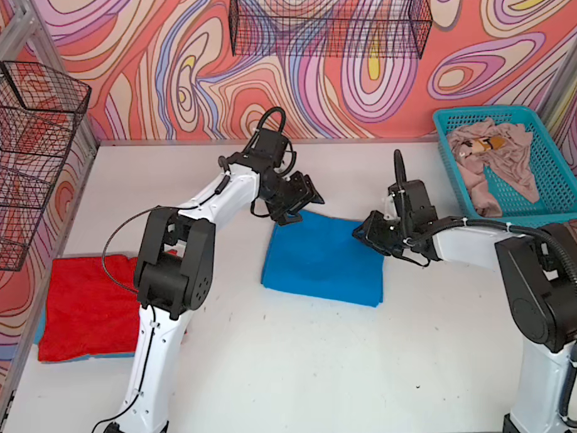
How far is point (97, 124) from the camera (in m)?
1.234
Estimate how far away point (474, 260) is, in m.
0.673
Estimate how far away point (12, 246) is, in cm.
65.5
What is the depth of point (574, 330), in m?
0.536
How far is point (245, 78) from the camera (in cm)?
113.4
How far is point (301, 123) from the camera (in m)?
1.248
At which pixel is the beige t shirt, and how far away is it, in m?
(505, 149), 1.177 m
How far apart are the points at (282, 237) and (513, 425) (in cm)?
53.8
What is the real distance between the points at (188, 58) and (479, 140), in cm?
74.9
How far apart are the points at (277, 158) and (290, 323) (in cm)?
33.2
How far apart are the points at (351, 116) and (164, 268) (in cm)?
76.1
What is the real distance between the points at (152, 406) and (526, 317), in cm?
50.2
